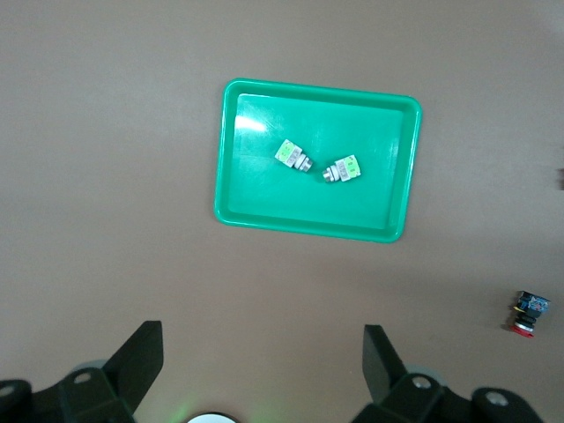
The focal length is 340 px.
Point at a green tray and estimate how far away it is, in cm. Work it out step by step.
Location: (336, 123)
Endpoints: (219, 150), (411, 171)
Size in the image = √((411 − 219)² + (171 − 150)²) = 193 px
Physical size ≈ 33.7 cm
Depth = focal length × physical size / size in the image = 340 × 33.7 / 193 = 59.4 cm
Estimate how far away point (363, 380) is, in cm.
67.9
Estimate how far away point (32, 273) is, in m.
0.663
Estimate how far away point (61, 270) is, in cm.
66.0
